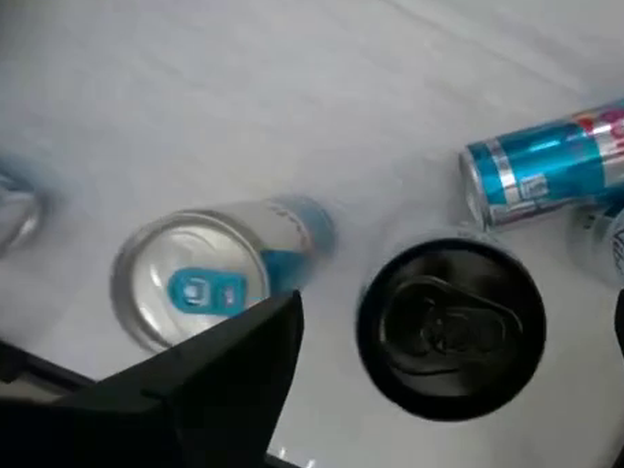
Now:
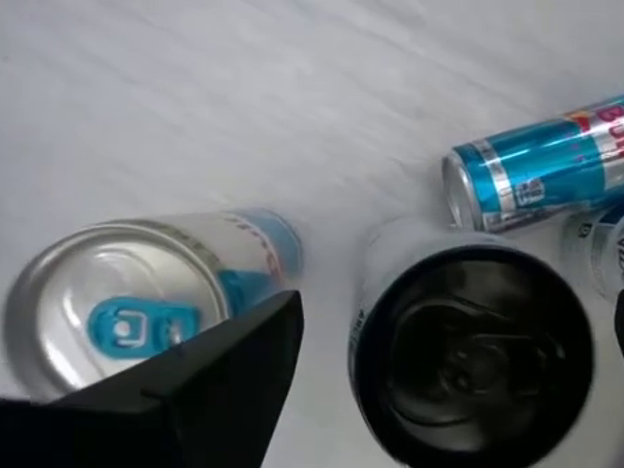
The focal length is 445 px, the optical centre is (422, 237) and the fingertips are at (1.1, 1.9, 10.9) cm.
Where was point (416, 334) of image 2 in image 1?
[403, 305]
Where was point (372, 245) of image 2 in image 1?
[389, 231]
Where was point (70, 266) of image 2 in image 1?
[155, 243]
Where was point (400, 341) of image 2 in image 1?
[391, 309]
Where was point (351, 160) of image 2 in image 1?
[381, 152]
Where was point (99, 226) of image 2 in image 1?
[174, 214]
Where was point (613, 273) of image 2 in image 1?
[608, 262]
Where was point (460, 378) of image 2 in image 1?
[439, 339]
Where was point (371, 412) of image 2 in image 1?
[369, 361]
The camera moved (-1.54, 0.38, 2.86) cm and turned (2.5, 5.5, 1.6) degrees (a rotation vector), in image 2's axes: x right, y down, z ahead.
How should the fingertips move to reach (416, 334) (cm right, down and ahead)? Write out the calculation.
Same point in image 1: (403, 305)
Lens distortion: small
With the camera's turn undone = (403, 305) rotated by (-2.5, -5.5, -1.6) degrees = (362, 327)
Disparity in x = 362 - 416 = -54 px
Pixels from centre = 362 - 422 = -60 px
Depth = (focal length * move right - pixels from centre * move ahead) / disparity = (445 * (-1.54) - (-60) * 2.86) / (-54) = (-685.3 - (-171.6)) / (-54) = -513.7 / (-54) = 9.5 cm
Right of the camera = (x - centre x) * depth / focal length = (416 - 422) * 9.5 / 445 = -0.1 cm
Down from the camera = (y - centre y) * depth / focal length = (334 - 237) * 9.5 / 445 = 2.1 cm
From the fingertips = (right, down, depth) - fingertips = (-0.1, 2.1, 9.5) - (1.1, 1.9, 10.9) = (-1.2, 0.2, -1.4) cm
Would closing now pinch that exact spot? yes
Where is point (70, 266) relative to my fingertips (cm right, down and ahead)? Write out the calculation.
Same point in image 1: (155, 243)
Lens distortion: small
With the camera's turn undone = (155, 243) rotated by (-2.5, -5.5, -1.6) degrees = (93, 272)
Disparity in x = 93 - 70 = 23 px
Pixels from centre = 93 - 422 = -329 px
Depth = (focal length * move right - pixels from centre * move ahead) / disparity = (445 * (-1.54) - (-329) * 2.86) / 23 = (-685.3 - (-940.94)) / 23 = 255.64 / 23 = 11.1 cm
Right of the camera = (x - centre x) * depth / focal length = (70 - 422) * 11.1 / 445 = -8.8 cm
Down from the camera = (y - centre y) * depth / focal length = (266 - 237) * 11.1 / 445 = 0.7 cm
From the fingertips = (right, down, depth) - fingertips = (-8.8, 0.7, 11.1) - (1.1, 1.9, 10.9) = (-9.9, -1.2, 0.2) cm
Would closing now pinch that exact spot? no
